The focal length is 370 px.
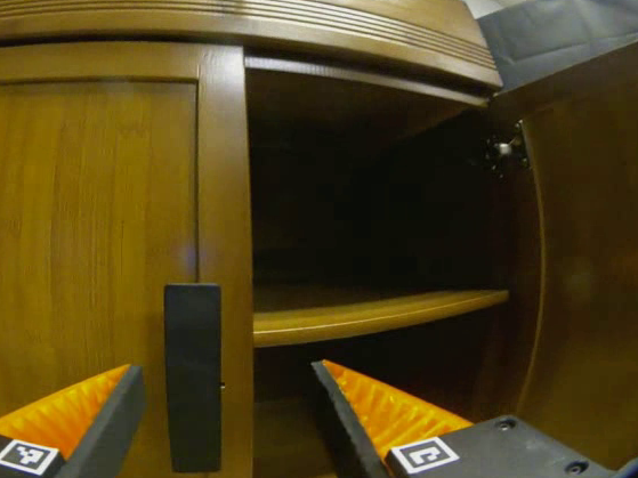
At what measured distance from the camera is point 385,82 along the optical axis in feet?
1.013

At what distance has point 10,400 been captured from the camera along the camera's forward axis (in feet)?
0.560

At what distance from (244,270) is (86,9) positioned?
0.263m

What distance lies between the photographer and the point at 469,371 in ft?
1.310

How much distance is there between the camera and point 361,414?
11.1 centimetres

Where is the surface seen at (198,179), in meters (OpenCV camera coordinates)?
(-0.080, -0.045, 0.229)

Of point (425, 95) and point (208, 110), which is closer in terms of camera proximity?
point (208, 110)

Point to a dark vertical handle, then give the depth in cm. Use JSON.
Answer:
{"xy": [193, 374], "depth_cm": 19.2}

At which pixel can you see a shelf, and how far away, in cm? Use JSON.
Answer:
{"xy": [372, 314], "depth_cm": 30.6}

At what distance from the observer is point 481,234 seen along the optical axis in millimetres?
396

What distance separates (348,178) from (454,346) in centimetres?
35.8

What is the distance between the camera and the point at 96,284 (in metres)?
0.202

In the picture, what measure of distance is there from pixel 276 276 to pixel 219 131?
1.205 ft

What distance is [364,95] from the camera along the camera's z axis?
0.334m

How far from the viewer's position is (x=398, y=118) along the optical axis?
405mm

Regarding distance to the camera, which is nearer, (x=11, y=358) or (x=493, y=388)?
(x=11, y=358)

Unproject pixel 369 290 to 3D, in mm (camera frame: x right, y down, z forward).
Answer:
(64, 72, 447)

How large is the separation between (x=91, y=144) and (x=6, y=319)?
155 mm

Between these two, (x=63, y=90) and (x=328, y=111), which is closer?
(x=63, y=90)
